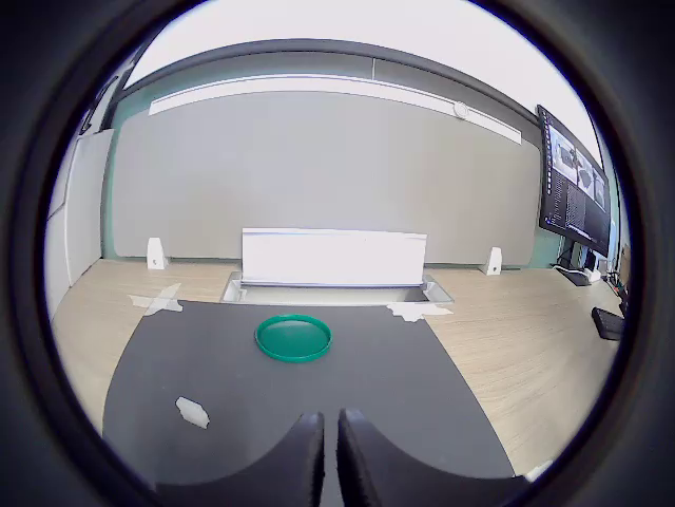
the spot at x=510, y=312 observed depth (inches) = 16.4
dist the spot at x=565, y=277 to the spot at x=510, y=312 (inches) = 17.5
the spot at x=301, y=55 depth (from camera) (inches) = 15.7
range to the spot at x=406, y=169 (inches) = 19.1
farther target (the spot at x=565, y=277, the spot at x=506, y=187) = spot at x=565, y=277
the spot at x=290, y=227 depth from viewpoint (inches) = 19.3
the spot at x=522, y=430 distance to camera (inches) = 6.7
